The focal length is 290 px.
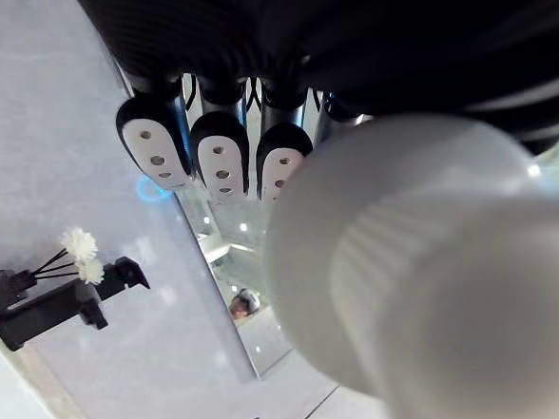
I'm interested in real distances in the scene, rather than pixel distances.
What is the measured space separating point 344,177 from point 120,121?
0.070 meters

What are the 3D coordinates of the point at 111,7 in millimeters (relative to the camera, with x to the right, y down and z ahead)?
(-33, -39, 57)

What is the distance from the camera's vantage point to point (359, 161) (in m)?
0.064

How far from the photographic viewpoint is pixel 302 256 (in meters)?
0.073

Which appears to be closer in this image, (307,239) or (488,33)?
(488,33)

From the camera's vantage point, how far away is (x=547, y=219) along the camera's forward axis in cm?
4.6

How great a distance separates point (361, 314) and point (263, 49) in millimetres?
63

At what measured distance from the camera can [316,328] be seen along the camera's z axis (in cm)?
7.3

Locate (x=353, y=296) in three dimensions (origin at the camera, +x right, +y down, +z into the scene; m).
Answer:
(0.017, 0.020, 0.065)

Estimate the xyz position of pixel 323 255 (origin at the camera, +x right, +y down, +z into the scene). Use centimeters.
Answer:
(1.1, 1.1, 7.0)

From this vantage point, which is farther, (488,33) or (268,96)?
(268,96)

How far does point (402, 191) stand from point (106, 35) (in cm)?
7.3

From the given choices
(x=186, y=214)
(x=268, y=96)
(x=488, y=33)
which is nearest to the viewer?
(x=488, y=33)

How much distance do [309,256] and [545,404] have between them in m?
0.051

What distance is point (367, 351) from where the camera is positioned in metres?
0.065

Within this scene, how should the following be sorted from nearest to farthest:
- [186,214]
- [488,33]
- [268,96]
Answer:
[488,33] < [268,96] < [186,214]

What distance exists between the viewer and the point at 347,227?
0.066 m

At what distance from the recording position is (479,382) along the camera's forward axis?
0.049 meters

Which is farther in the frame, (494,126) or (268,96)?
(268,96)

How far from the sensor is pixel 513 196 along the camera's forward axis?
0.049 metres

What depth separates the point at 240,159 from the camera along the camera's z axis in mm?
106

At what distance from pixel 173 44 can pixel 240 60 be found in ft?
0.049

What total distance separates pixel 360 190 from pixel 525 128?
3.2cm
